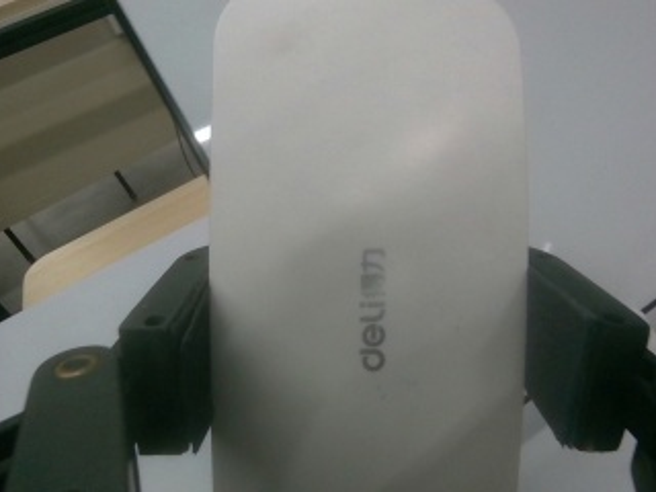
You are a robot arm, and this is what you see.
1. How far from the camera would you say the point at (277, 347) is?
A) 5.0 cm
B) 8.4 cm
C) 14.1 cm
B
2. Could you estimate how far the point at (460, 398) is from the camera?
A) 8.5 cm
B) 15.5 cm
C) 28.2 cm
A
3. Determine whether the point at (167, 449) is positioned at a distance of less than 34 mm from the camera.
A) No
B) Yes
A
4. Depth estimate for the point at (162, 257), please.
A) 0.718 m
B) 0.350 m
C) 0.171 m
B
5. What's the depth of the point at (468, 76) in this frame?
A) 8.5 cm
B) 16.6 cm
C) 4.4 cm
A
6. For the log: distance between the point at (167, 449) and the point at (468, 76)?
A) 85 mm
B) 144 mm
A
